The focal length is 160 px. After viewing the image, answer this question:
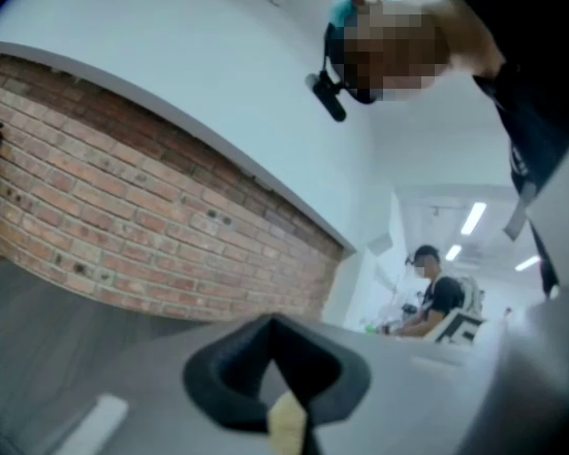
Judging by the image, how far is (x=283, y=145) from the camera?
61.9cm

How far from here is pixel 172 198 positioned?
0.46 meters

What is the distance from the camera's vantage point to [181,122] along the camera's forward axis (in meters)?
0.39

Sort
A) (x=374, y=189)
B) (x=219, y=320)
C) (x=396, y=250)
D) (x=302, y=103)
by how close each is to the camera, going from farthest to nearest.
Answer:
(x=396, y=250), (x=374, y=189), (x=302, y=103), (x=219, y=320)

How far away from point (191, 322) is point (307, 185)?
2.528 feet

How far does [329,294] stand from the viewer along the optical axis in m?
1.20

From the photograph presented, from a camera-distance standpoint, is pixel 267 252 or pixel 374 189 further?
pixel 374 189

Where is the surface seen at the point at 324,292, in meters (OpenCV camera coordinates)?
(0.320, 0.502, 1.141)

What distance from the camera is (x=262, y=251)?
728 mm

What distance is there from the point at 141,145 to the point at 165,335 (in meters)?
0.62

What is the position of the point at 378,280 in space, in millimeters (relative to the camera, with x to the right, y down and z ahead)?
(1571, 848, 2318)

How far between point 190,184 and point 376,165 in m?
1.71

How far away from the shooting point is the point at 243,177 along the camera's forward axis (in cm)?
64.1

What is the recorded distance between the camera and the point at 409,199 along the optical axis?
2.55m

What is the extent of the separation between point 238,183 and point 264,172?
12.8cm

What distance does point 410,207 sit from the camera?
107.28 inches

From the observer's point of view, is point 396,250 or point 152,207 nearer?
point 152,207

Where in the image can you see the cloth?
[288,428]
